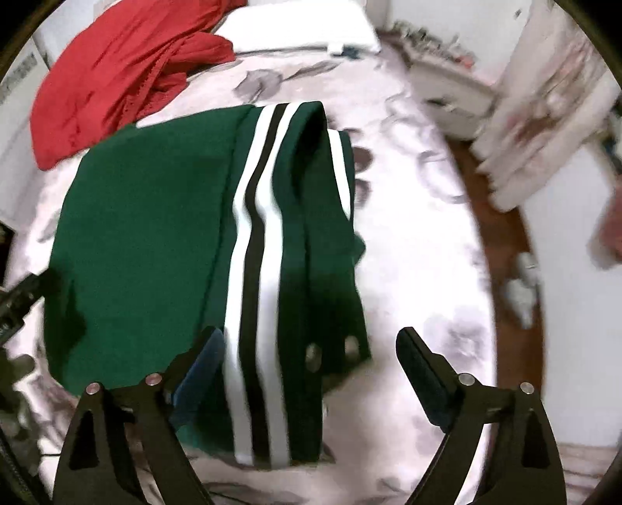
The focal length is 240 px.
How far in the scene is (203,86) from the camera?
1.476ft

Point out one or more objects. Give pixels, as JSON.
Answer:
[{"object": "striped band", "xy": [253, 272]}]
